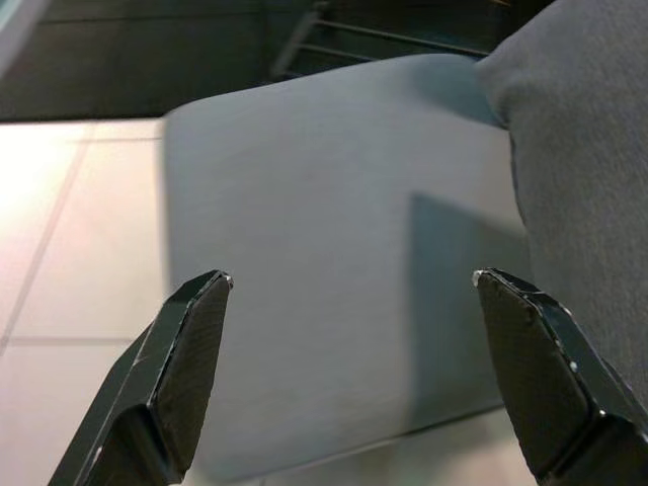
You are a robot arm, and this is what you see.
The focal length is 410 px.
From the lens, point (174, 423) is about 0.069 m away.
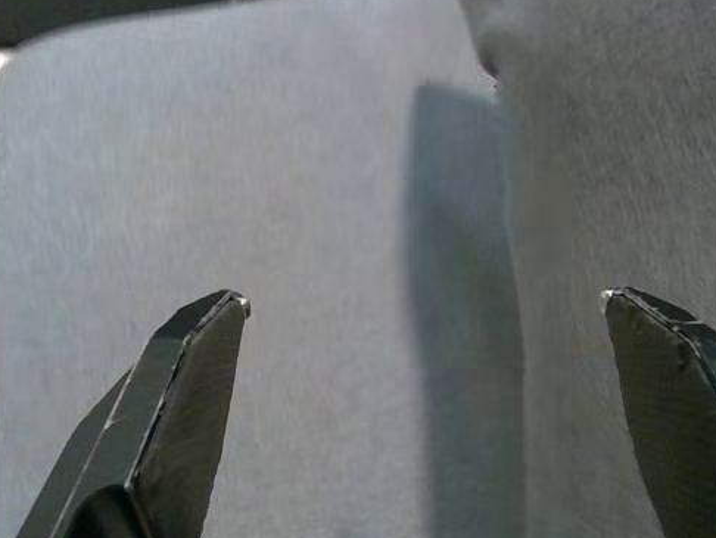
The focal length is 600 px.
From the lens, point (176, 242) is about 0.363 m away.
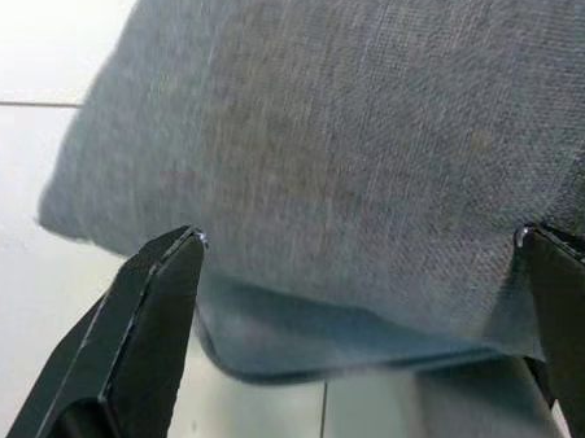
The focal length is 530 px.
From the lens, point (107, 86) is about 0.161 m away.
